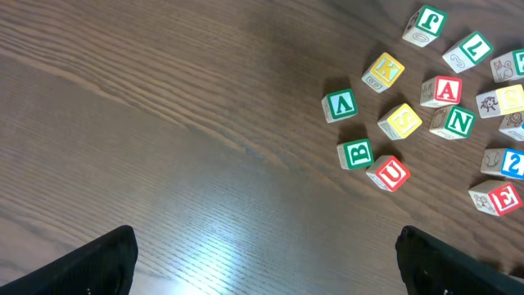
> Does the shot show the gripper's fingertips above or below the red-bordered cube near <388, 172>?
In the shot, the gripper's fingertips are below the red-bordered cube near <388, 172>.
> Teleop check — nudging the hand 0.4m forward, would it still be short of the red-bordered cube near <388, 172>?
no
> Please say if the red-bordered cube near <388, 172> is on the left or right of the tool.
right
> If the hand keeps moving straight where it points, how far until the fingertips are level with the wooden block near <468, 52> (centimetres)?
About 25.0cm along the axis.
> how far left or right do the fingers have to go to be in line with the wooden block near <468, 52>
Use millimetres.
That's 236mm to the right.
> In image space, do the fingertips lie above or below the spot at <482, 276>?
The fingertips appear above the spot at <482, 276> in the picture.
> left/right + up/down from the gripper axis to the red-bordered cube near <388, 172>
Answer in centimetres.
It's 14.1cm to the right and 8.4cm down in the gripper's frame.
